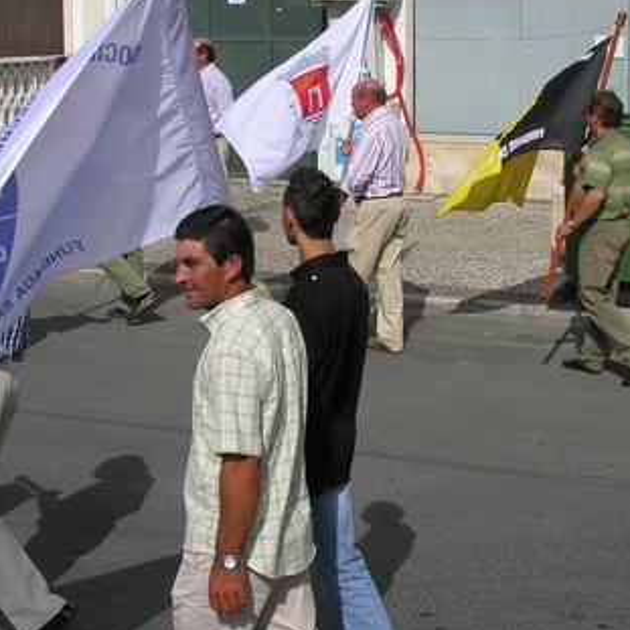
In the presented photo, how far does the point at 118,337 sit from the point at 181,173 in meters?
5.69

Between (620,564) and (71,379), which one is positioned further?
(71,379)

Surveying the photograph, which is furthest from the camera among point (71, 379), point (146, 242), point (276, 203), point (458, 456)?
point (276, 203)

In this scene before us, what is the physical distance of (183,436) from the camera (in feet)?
29.3

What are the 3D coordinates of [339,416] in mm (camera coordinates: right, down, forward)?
(72, 298, 5117)

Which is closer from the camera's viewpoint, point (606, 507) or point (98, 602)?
point (98, 602)

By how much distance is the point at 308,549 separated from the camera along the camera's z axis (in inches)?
182

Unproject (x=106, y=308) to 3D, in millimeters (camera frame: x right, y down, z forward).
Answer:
(-1522, -45, 12680)

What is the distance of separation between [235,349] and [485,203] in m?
6.86

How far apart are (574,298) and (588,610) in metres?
6.55

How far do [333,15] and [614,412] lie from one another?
33.9ft

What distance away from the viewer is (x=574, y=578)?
6653mm

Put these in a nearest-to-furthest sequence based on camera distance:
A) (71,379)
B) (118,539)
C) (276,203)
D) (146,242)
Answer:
(146,242) → (118,539) → (71,379) → (276,203)

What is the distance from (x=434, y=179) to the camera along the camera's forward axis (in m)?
18.7

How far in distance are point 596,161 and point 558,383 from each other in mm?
1338

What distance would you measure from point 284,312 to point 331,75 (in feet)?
23.6

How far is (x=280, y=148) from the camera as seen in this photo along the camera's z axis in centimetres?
1125

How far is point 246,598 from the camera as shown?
442 cm

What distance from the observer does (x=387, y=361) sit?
10.9 m

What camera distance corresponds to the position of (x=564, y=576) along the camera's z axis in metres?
6.68

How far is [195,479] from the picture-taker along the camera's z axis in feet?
14.8

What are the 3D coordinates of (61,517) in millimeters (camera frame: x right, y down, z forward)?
(-1091, 872, 7508)
